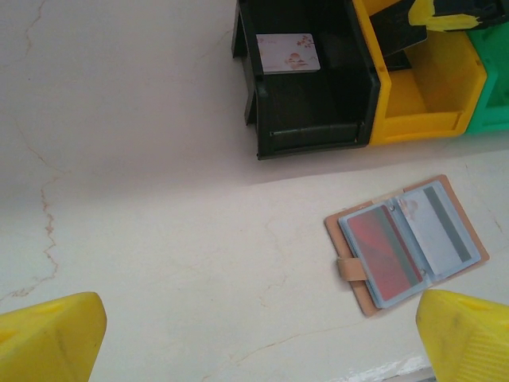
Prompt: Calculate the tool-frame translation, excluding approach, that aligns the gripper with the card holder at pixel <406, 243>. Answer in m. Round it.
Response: 0.15 m to the right, 0.12 m down

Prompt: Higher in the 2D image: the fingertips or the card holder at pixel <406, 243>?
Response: the card holder at pixel <406, 243>

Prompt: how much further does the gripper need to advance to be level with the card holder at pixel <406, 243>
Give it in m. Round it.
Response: approx. 0.20 m

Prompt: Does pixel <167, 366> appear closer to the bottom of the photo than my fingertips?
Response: yes

